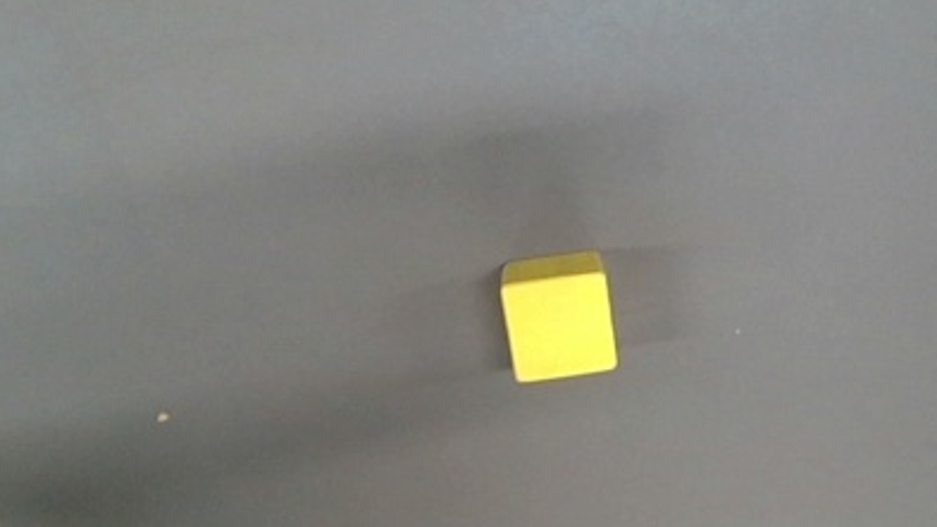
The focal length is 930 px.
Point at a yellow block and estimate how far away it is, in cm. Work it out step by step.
Location: (561, 315)
Opposite edges: (503, 325), (611, 309)
Apparent size = sqrt((611 - 503)**2 + (325 - 309)**2) = 109 px
True size ~ 5.2 cm
Depth = focal length * true size / apparent size = 930 * 5.2 / 109 = 44.4 cm
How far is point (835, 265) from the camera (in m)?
0.481
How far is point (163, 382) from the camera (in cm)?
49.5
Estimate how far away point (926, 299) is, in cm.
48.9
